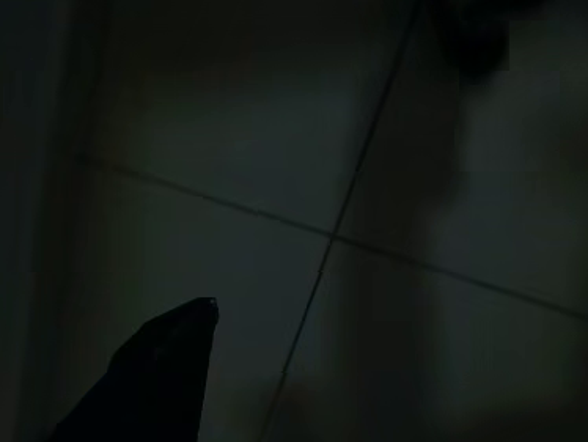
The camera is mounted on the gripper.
i need the depth for pixel x=478, y=397
Answer:
28.1 inches
Under 10 inches from the camera, pixel x=464, y=170?
Answer:
nope
What distance separates pixel x=543, y=125 from the camera?
Answer:
23.0 inches
Is pixel x=429, y=125 less than 31 inches away from where the picture was taken?
Answer:
yep
distance from pixel x=464, y=170 to pixel x=543, y=125?
Answer:
3.4 inches
how far away is pixel x=431, y=202 from the camera in this shot
Answer:
24.7 inches
Report the depth value at pixel x=448, y=211.
Answer:
24.8 inches
